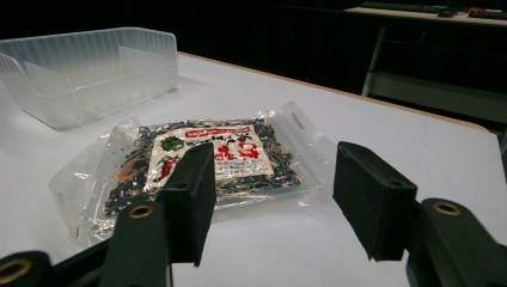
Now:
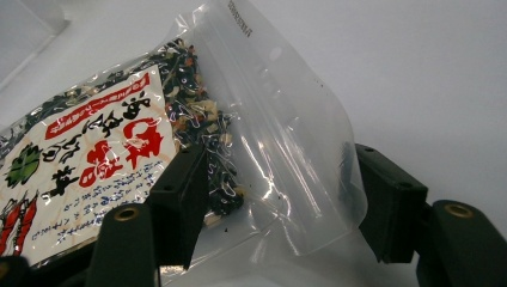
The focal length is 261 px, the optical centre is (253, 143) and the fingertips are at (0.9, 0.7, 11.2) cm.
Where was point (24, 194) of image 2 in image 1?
[176, 155]
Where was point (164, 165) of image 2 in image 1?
[262, 163]
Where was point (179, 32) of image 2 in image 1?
[260, 117]
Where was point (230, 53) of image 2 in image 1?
[290, 133]
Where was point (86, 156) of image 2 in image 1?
[217, 149]
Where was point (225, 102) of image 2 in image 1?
[289, 150]
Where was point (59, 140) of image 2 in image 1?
[195, 139]
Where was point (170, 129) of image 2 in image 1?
[263, 151]
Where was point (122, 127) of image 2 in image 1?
[237, 143]
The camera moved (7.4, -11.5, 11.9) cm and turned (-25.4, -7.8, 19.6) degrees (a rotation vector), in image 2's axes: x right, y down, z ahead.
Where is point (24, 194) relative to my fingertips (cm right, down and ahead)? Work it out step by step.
Same point in image 1: (176, 155)
Lens distortion: small
With the camera's turn undone = (176, 155) rotated by (25.4, 7.8, -19.6) degrees = (198, 58)
Disparity in x = 198 - 24 = 174 px
Pixels from centre = 198 - 253 = -55 px
Depth = (focal length × move right - pixels from centre × move ahead) / disparity = (261 × 7.4 - (-55) × 11.9) / 174 = (1931.4 - (-654.5)) / 174 = 2585.9 / 174 = 14.9 cm
Right of the camera = (x - centre x) × depth / focal length = (24 - 253) × 14.9 / 261 = -13.1 cm
Down from the camera = (y - centre y) × depth / focal length = (194 - 143) × 14.9 / 261 = 2.9 cm
Offset = (right, down, depth) - fingertips = (-13.1, 2.9, 14.9) - (0.9, 0.7, 11.2) = (-14.0, 2.2, 3.7) cm
Between the fingers? no
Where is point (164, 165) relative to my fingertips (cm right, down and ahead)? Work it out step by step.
Same point in image 1: (262, 163)
Lens distortion: small
With the camera's turn undone = (262, 163) rotated by (25.4, 7.8, -19.6) degrees = (285, 33)
Disparity in y = 33 - 165 = -132 px
Pixels from centre = 33 - 143 = -110 px
Depth = (focal length × move down - pixels from centre × move ahead) / disparity = (261 × (-11.5) - (-110) × 11.9) / (-132) = (-3001.5 - (-1309)) / (-132) = -1692.5 / (-132) = 12.8 cm
Right of the camera = (x - centre x) × depth / focal length = (164 - 253) × 12.8 / 261 = -4.4 cm
Down from the camera = (y - centre y) × depth / focal length = (165 - 143) × 12.8 / 261 = 1.1 cm
Offset = (right, down, depth) - fingertips = (-4.4, 1.1, 12.8) - (0.9, 0.7, 11.2) = (-5.3, 0.4, 1.6) cm
Between the fingers? no
